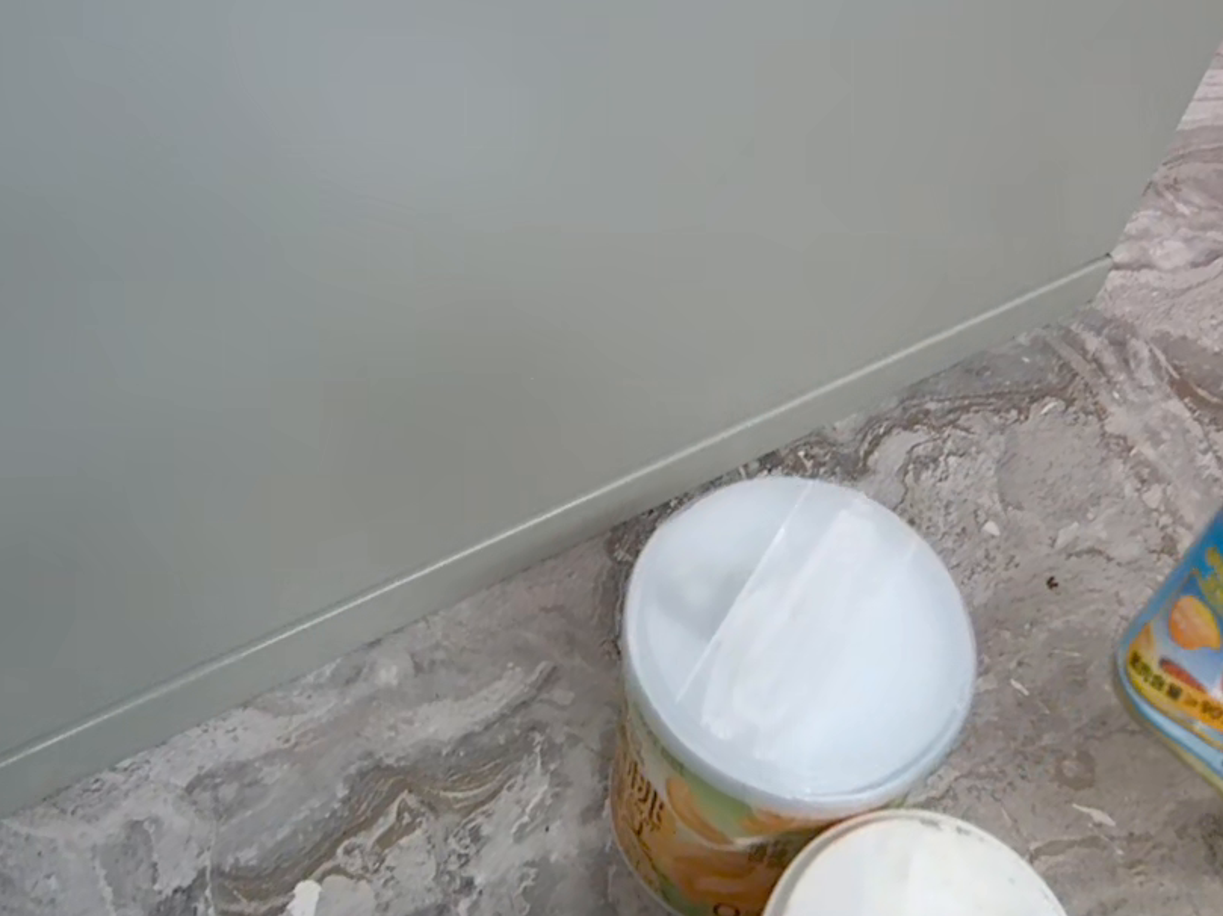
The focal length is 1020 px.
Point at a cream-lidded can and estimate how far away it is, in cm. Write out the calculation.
Location: (800, 638)
Edges: (644, 550), (869, 809)
Apparent size = √((869 - 644)² + (809 - 550)²) = 343 px
Real size ≈ 6.9 cm
Distance from the camera = focal length × real size / apparent size = 1020 × 6.9 / 343 = 20.5 cm
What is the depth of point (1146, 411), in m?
0.397
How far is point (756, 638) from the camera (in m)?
0.210
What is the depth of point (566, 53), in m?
0.198
